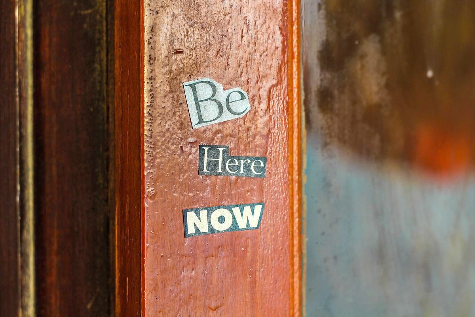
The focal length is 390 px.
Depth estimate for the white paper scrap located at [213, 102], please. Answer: about 20.8 centimetres
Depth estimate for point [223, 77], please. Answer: about 21.0 centimetres
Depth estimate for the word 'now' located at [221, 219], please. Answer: about 21.0 centimetres
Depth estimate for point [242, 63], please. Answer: about 21.4 centimetres
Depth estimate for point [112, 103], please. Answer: about 22.9 centimetres
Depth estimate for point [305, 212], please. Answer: about 24.8 centimetres
